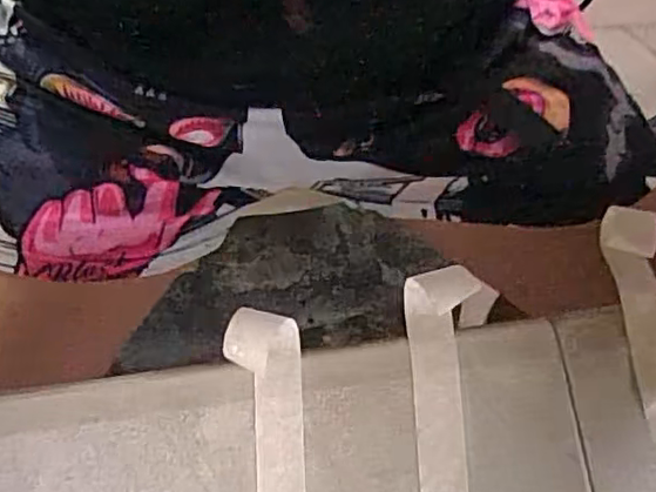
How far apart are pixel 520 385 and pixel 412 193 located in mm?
273

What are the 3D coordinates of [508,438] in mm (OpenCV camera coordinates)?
(68, 73, 279)

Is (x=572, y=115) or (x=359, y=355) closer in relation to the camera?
(x=359, y=355)

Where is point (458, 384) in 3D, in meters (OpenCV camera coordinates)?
(0.050, 0.053, 0.281)

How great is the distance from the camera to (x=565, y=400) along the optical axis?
0.931 ft

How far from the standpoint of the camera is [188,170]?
1.617 feet

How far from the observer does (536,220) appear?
51.4 centimetres

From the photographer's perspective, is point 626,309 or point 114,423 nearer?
point 114,423

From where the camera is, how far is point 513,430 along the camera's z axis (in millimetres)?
280

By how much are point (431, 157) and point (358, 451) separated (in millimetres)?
281

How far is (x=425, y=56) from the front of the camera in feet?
1.612

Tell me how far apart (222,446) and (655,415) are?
166mm

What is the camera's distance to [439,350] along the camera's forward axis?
283 millimetres

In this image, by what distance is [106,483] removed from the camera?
261 millimetres

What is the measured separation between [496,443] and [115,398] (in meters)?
0.146

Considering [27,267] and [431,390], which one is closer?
[431,390]

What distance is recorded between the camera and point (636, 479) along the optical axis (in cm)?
28.0

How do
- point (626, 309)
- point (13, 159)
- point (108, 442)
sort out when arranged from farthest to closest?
1. point (13, 159)
2. point (626, 309)
3. point (108, 442)

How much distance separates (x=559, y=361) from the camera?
11.30 inches

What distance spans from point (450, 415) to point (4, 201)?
13.22 inches

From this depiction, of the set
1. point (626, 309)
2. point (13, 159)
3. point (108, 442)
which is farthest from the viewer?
point (13, 159)

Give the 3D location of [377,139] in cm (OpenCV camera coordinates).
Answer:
(3.4, -7.5, 50.2)

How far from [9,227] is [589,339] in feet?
1.194
